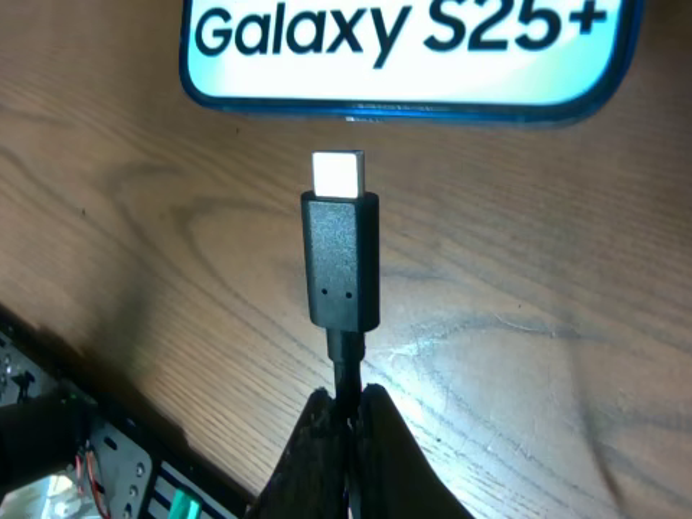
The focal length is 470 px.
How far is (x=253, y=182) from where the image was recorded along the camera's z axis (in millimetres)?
335

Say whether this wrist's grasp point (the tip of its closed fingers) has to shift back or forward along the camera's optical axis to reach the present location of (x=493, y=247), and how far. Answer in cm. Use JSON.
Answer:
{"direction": "forward", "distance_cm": 17.1}

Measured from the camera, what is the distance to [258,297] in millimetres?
334

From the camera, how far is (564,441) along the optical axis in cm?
25.2

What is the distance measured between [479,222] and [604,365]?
0.10 metres

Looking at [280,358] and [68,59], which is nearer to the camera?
[280,358]

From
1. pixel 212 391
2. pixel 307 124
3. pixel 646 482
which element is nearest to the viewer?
pixel 646 482

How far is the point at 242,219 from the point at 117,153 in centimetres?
14.5

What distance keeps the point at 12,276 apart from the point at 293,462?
1.678 ft

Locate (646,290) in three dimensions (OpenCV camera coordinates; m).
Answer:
(0.150, 0.016, 0.236)

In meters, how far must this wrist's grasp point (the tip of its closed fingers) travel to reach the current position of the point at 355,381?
0.01

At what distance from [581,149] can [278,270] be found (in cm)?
19.9

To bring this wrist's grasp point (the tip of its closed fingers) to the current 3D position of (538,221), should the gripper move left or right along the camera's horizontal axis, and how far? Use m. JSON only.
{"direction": "right", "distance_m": 0.107}

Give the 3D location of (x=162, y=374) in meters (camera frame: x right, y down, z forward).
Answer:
(-0.148, 0.093, 0.374)

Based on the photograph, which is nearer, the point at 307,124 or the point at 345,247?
the point at 345,247

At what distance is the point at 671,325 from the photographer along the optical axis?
232mm

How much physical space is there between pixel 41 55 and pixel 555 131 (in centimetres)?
46.1

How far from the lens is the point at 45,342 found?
439 mm

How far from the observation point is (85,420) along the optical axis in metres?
0.37

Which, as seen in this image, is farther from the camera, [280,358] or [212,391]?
[212,391]

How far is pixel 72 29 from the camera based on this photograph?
0.42 meters

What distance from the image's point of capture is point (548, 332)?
255 millimetres

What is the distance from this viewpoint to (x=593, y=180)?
246mm

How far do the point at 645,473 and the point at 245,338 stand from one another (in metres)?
0.25

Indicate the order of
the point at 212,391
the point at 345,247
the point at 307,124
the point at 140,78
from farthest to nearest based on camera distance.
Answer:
1. the point at 140,78
2. the point at 212,391
3. the point at 307,124
4. the point at 345,247

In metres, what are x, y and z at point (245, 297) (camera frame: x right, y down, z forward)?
(-0.073, 0.028, 0.339)

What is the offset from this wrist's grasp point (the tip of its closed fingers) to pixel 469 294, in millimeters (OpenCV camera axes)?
(73, -14, 177)
